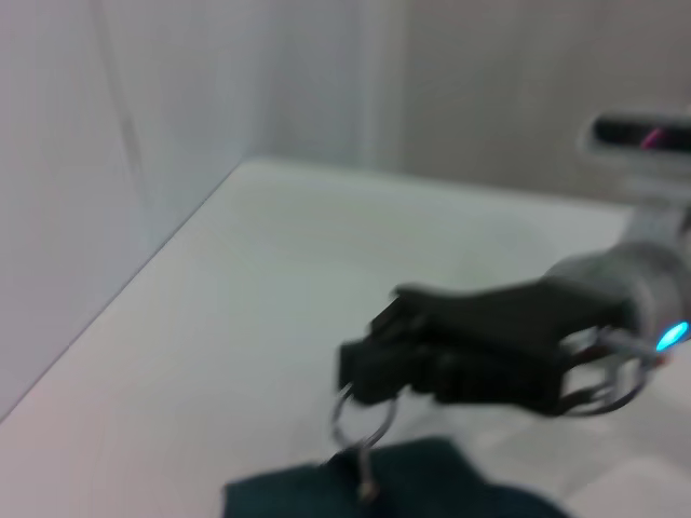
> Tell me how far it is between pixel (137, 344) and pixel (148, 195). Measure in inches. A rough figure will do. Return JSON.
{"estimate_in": 6}
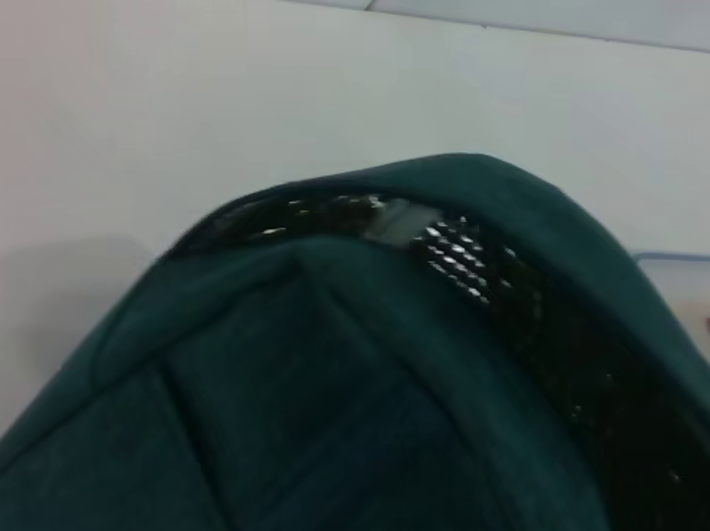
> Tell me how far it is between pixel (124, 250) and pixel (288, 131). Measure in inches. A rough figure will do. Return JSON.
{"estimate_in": 5}
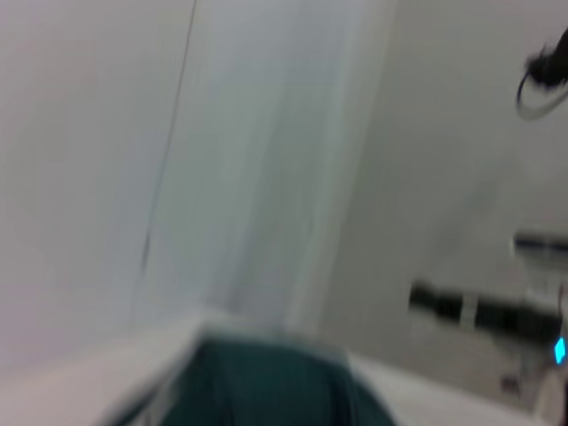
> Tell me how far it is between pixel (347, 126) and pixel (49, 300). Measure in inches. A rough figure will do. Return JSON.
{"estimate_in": 39}
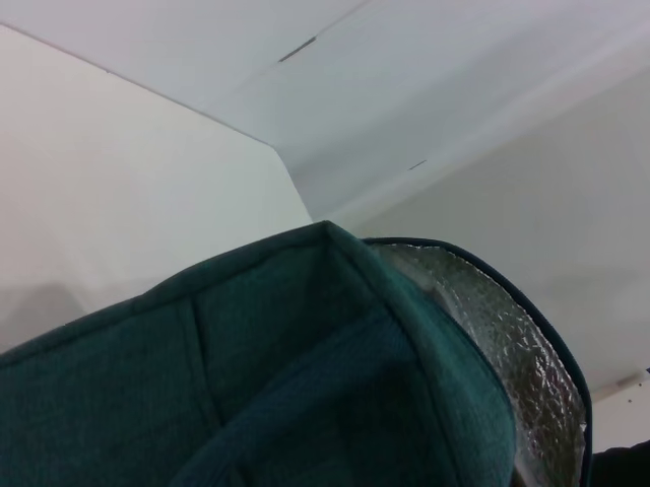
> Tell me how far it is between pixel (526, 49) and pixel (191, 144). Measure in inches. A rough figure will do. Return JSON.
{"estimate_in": 22}
